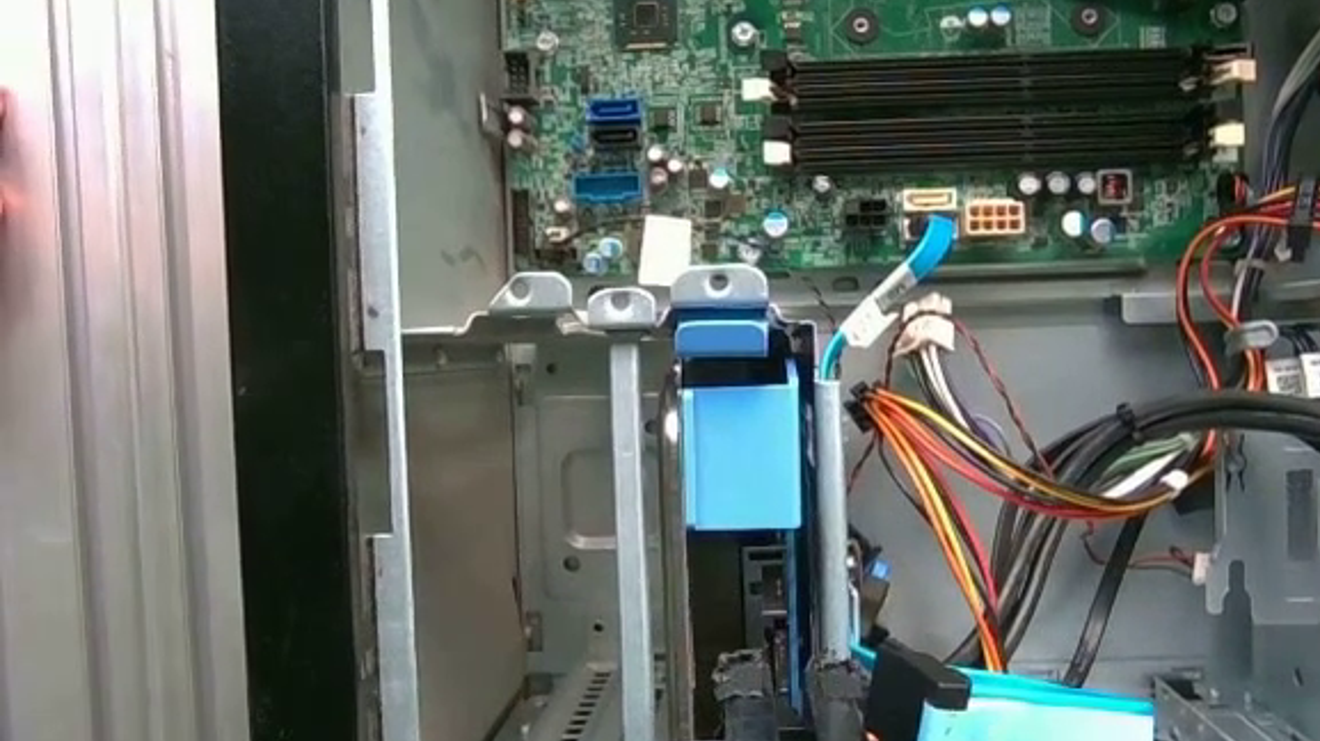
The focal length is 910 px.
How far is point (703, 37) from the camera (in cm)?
30.2
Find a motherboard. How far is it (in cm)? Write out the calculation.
Location: (801, 33)
Edge pixels: (504, 45), (1243, 45)
Span in the image = 1243 − 504 = 739 px
Actual span ≈ 24.0 cm
Depth = focal length × actual span / span in the image = 910 × 24.0 / 739 = 29.6 cm
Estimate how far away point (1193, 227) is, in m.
0.297
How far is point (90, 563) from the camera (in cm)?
33.2
